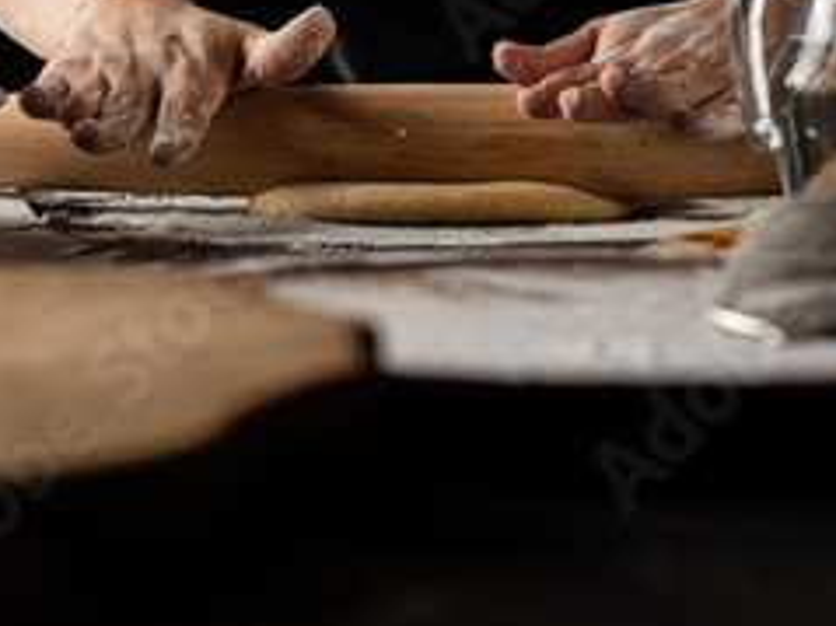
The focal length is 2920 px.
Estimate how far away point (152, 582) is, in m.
0.864
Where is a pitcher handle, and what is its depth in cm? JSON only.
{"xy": [753, 33], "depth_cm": 112.7}
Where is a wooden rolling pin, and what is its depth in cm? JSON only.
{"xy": [369, 148], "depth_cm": 134.3}
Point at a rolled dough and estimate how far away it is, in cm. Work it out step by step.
Location: (438, 201)
Edge pixels: (253, 201), (631, 204)
Apparent size = √((631 - 253)² + (204 - 201)²) = 378 px
True size ≈ 16.8 cm
Depth = focal length × true size / apparent size = 2920 × 16.8 / 378 = 129.8 cm
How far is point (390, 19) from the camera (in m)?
1.739
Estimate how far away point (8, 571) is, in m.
0.858
